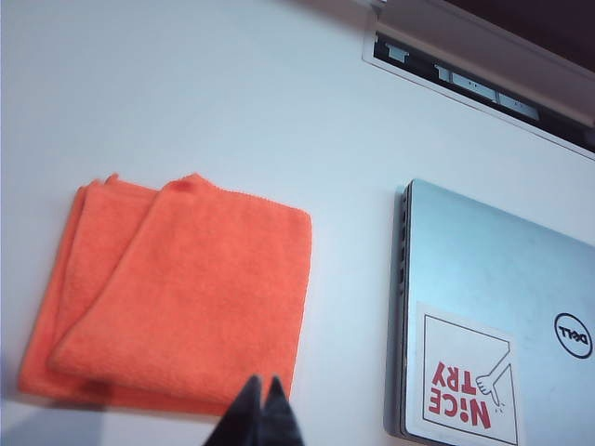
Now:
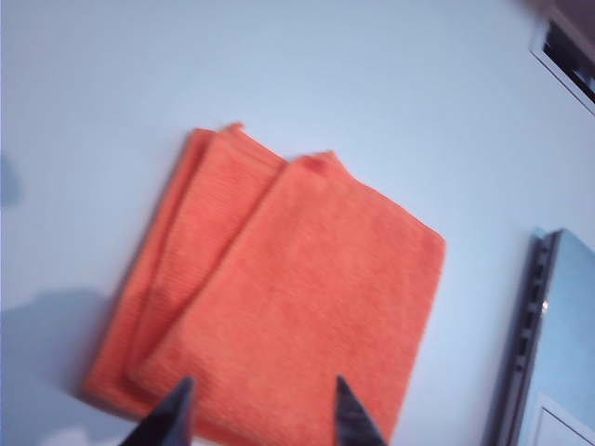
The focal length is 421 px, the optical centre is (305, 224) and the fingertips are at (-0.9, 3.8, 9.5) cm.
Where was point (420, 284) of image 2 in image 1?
[293, 250]
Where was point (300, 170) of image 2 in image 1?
[171, 193]
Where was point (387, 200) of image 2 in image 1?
[250, 196]
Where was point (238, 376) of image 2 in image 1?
[139, 348]
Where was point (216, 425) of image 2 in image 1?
[127, 385]
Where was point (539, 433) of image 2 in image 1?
[426, 334]
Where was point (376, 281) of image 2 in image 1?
[254, 256]
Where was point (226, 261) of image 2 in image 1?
[118, 272]
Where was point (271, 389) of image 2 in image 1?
[171, 352]
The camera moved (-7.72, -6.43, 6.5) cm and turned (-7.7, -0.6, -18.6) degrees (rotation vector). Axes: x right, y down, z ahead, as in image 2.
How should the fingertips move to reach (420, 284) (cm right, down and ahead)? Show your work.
In image 1: (293, 250)
Lens distortion: small
Without the rotation = (293, 250) rotated by (7.7, 0.6, 18.6) degrees = (299, 190)
Shift in x = 299 - 420 = -121 px
Pixels from centre = 299 - 305 = -6 px
Depth = (focal length · move right - pixels from centre · move ahead) / shift = (421 · (-7.72) - (-6) · 6.5) / (-121) = (-3250.12 - (-39)) / (-121) = -3211.12 / (-121) = 26.5 cm
Right of the camera = (x - centre x) · depth / focal length = (420 - 305) · 26.5 / 421 = 7.2 cm
Down from the camera = (y - centre y) · depth / focal length = (284 - 224) · 26.5 / 421 = 3.8 cm
Offset = (right, down, depth) - fingertips = (7.2, 3.8, 26.5) - (-0.9, 3.8, 9.5) = (8.1, 0.0, 17.0) cm
Would the fingertips close on that exact spot? no
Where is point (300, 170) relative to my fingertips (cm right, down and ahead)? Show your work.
In image 1: (171, 193)
Lens distortion: small
Without the rotation = (171, 193) rotated by (7.7, 0.6, 18.6) degrees = (199, 95)
Shift in x = 199 - 300 = -101 px
Pixels from centre = 199 - 305 = -106 px
Depth = (focal length · move right - pixels from centre · move ahead) / shift = (421 · (-7.72) - (-106) · 6.5) / (-101) = (-3250.12 - (-689)) / (-101) = -2561.12 / (-101) = 25.4 cm
Right of the camera = (x - centre x) · depth / focal length = (300 - 305) · 25.4 / 421 = -0.3 cm
Down from the camera = (y - centre y) · depth / focal length = (170 - 224) · 25.4 / 421 = -3.3 cm
Offset = (right, down, depth) - fingertips = (-0.3, -3.3, 25.4) - (-0.9, 3.8, 9.5) = (0.6, -7.1, 15.9) cm
Would the fingertips close on that exact spot? no
